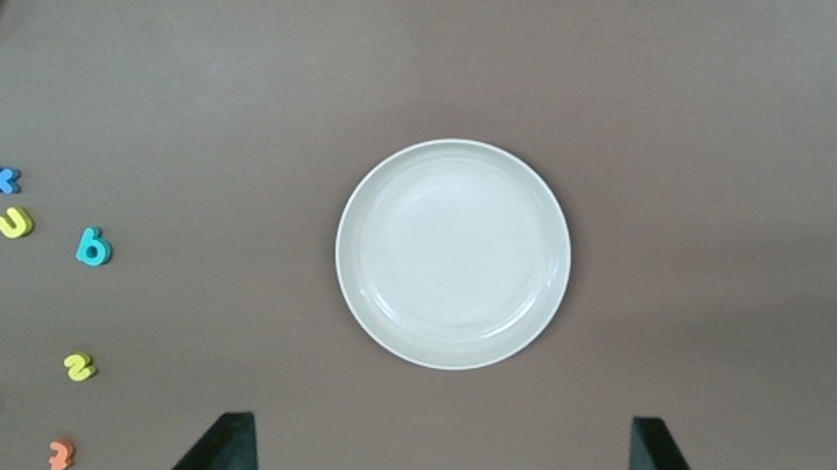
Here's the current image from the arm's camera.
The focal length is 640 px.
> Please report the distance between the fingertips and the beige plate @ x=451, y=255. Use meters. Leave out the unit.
0.393
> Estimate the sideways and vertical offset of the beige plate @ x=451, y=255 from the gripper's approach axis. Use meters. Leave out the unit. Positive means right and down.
[-0.020, 0.034]
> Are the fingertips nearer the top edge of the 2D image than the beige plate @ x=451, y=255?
no
